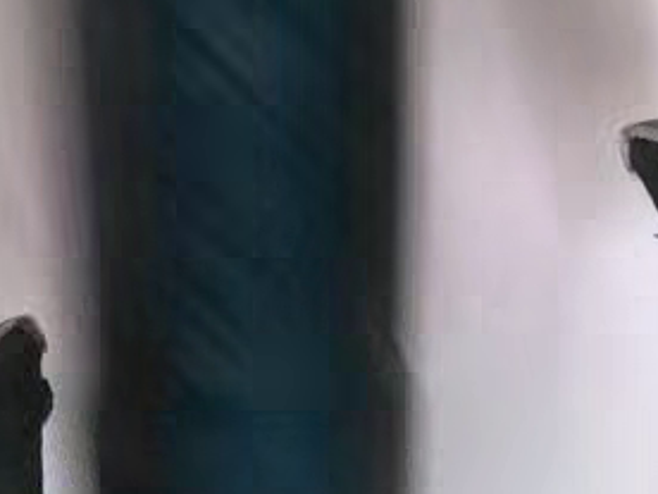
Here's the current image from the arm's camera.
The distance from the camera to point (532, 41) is eleven centimetres.
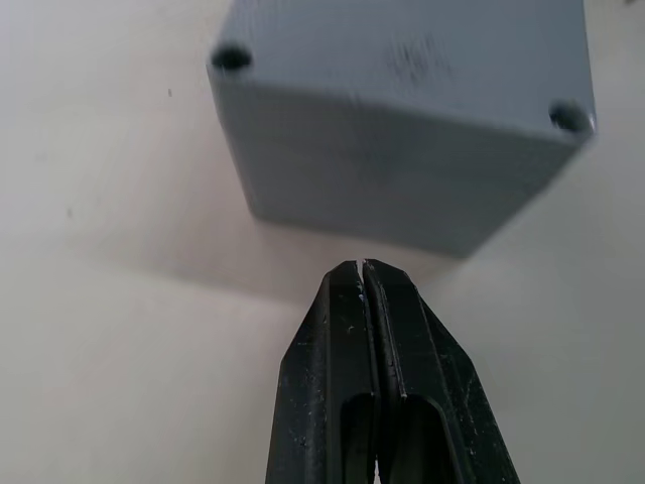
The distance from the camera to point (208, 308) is eleven centimetres.
